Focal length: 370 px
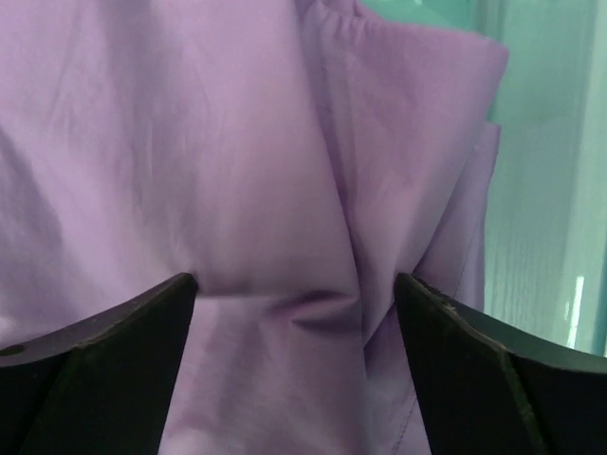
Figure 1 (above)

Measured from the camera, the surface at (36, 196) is 14.3 cm away.
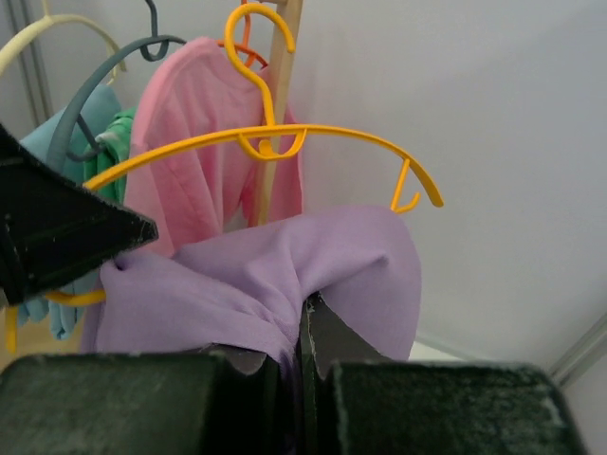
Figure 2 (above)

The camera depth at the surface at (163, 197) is 36.9 cm.
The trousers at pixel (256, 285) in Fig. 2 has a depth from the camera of 11.3 cm.
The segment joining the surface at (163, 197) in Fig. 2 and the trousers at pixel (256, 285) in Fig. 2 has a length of 28.9 cm.
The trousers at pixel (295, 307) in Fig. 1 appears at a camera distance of 15.0 cm.
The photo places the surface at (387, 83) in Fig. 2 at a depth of 58.0 cm.
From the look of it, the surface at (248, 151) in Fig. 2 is 28.2 cm from the camera.
